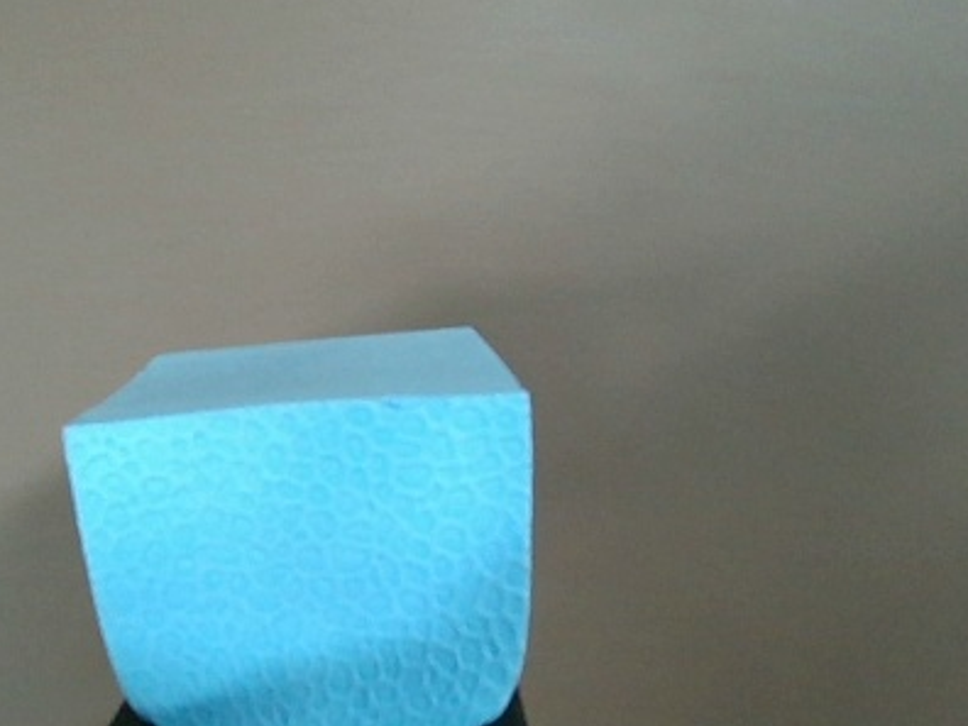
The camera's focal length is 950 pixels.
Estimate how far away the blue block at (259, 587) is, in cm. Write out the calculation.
Actual size ~ 5.5 cm
Opposite edges: (97, 606), (530, 558)
Apparent size = sqrt((530 - 97)**2 + (606 - 558)**2) = 436 px
Depth = focal length * actual size / apparent size = 950 * 5.5 / 436 = 12.0 cm
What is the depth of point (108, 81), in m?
0.251
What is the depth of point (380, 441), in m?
0.115
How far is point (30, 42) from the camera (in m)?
0.247
